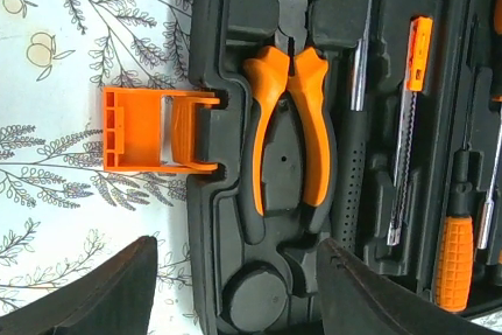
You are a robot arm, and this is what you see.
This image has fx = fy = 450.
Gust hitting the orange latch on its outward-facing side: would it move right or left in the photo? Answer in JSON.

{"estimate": "right"}

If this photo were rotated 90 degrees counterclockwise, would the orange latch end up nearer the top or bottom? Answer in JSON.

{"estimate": "bottom"}

